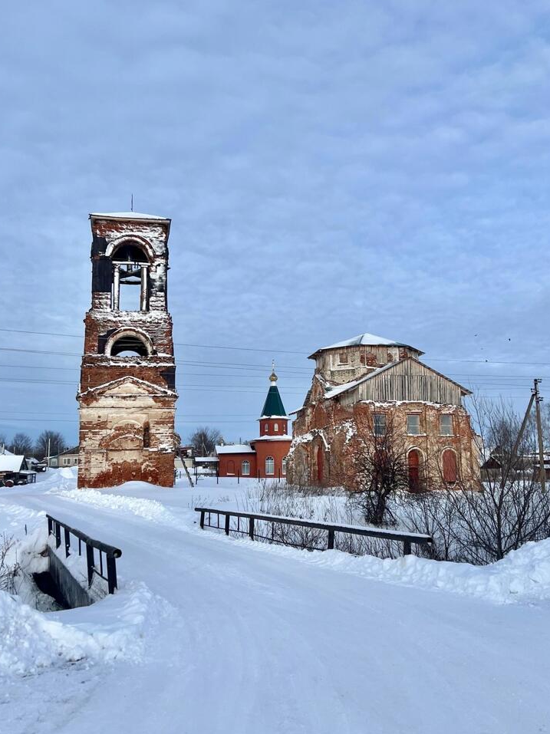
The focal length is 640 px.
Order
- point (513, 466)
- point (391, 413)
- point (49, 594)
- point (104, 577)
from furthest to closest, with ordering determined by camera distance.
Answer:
point (391, 413) > point (49, 594) > point (513, 466) > point (104, 577)

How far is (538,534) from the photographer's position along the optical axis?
11.7 meters

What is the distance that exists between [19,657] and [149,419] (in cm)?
3198

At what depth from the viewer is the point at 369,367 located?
1744 inches

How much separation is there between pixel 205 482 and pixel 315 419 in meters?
11.5

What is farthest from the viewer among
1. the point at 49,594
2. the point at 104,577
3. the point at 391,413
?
the point at 391,413

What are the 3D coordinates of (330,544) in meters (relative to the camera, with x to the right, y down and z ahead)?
(1.09, 3.51, 12.62)

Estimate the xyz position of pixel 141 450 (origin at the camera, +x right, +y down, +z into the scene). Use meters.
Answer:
(-7.60, 4.76, 36.64)

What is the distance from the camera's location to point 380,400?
3761 cm

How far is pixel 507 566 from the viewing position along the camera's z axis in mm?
8534

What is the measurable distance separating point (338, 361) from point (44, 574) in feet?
101

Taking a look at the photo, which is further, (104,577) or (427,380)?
(427,380)

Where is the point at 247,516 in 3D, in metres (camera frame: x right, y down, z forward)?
(-0.66, 3.59, 15.38)

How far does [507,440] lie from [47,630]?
33.8 feet

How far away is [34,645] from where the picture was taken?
5.81 meters

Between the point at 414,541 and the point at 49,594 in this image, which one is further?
the point at 49,594

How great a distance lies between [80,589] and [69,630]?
553cm

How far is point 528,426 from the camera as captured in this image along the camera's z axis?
511 inches

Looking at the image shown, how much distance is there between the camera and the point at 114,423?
36.6m

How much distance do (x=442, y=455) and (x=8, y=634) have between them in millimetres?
34218

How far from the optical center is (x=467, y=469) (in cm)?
3647

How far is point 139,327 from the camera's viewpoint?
1517 inches

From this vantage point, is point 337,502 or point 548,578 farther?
point 337,502
